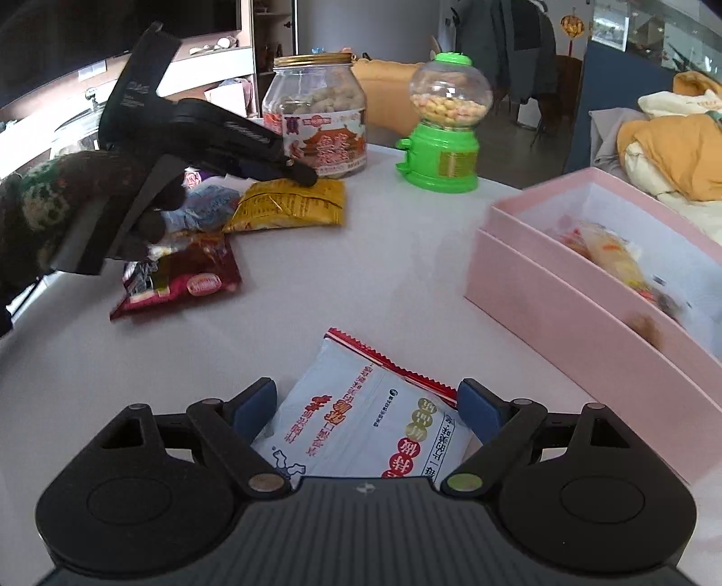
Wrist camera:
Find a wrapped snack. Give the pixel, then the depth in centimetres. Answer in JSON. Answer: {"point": [608, 253], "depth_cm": 17.5}
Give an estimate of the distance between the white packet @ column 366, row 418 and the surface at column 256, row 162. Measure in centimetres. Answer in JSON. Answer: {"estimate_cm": 16.9}
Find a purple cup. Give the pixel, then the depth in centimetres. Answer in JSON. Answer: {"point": null, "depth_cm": null}
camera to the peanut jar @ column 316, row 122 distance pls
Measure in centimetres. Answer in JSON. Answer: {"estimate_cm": 29.6}
